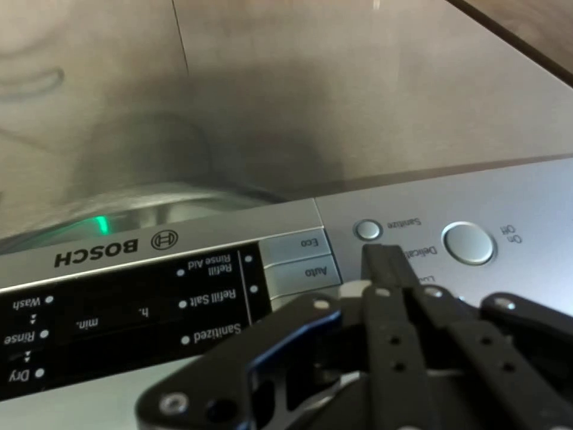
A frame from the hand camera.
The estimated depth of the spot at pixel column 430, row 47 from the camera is 35.2 centimetres.
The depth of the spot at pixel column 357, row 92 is 30.7 centimetres.
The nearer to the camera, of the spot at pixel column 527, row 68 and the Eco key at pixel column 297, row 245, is the Eco key at pixel column 297, row 245.
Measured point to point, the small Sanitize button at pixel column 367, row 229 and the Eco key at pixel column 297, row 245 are 3.3 centimetres apart.
